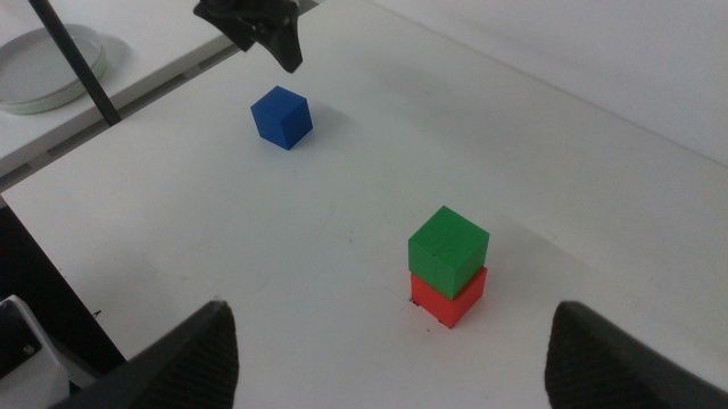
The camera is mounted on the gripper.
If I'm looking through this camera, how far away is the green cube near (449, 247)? 0.419m
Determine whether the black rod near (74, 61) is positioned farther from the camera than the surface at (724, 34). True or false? true
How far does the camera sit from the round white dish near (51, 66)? 0.774m
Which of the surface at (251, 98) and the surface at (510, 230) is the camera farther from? the surface at (251, 98)
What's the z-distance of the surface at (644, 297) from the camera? 0.498m
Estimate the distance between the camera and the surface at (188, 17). 0.853m
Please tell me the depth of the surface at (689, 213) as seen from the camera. 0.553m
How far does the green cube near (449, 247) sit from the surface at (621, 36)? 0.340m
